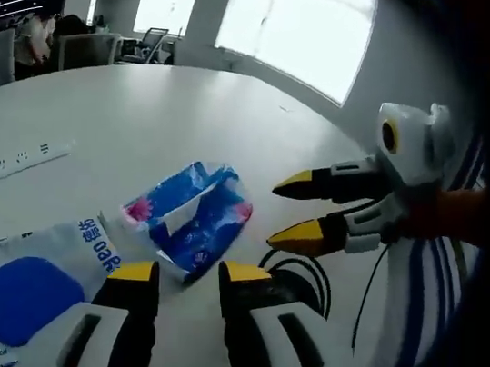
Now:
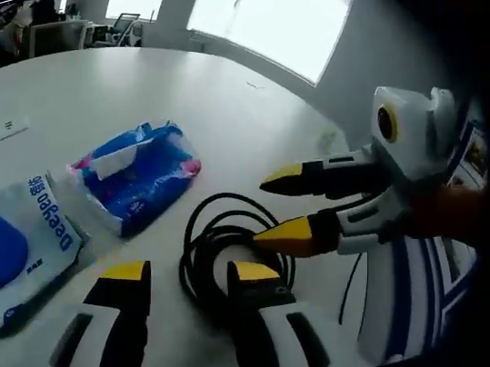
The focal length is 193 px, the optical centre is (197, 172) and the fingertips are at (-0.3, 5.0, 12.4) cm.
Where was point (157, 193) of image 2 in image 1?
[217, 242]
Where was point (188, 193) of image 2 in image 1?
[241, 236]
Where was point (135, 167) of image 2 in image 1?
[197, 216]
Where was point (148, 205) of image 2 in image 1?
[211, 255]
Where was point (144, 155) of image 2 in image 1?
[204, 204]
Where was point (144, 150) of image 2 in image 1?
[205, 199]
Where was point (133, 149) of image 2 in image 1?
[196, 200]
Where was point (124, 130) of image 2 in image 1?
[176, 170]
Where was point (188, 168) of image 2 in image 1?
[241, 212]
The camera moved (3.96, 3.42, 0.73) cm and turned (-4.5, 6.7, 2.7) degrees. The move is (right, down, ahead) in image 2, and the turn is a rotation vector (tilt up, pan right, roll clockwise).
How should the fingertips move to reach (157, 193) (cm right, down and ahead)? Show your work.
In image 1: (217, 242)
Lens distortion: small
With the camera's turn undone = (217, 242) rotated by (4.5, -6.7, -2.7) degrees = (197, 224)
Shift in x = 197 - 157 = 40 px
Pixels from centre = 197 - 197 = 0 px
Depth = (focal length * move right - pixels from centre * move ahead) / shift = (193 * 3.96 - 0 * 0.73) / 40 = (764.28 - 0) / 40 = 764.28 / 40 = 19.1 cm
Right of the camera = (x - centre x) * depth / focal length = (157 - 197) * 19.1 / 193 = -4.0 cm
Down from the camera = (y - centre y) * depth / focal length = (193 - 172) * 19.1 / 193 = 2.1 cm
From the fingertips = (right, down, depth) - fingertips = (-4.0, 2.1, 19.1) - (-0.3, 5.0, 12.4) = (-3.7, -2.9, 6.7) cm
If I closed now, would that point be between the fingertips? no
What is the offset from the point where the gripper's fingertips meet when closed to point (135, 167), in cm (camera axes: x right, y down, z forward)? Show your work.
In image 1: (197, 216)
Lens distortion: small
With the camera's turn undone = (197, 216) rotated by (4.5, -6.7, -2.7) degrees = (176, 201)
Shift in x = 176 - 135 = 41 px
Pixels from centre = 176 - 197 = -21 px
Depth = (focal length * move right - pixels from centre * move ahead) / shift = (193 * 3.96 - (-21) * 0.73) / 41 = (764.28 - (-15.33)) / 41 = 779.61 / 41 = 19.0 cm
Right of the camera ~ -6.3 cm
Down from the camera ~ -0.5 cm
From the fingertips = (right, down, depth) - fingertips = (-6.3, -0.5, 19.0) - (-0.3, 5.0, 12.4) = (-6.0, -5.5, 6.6) cm
If I closed now, would that point be between the fingertips? no
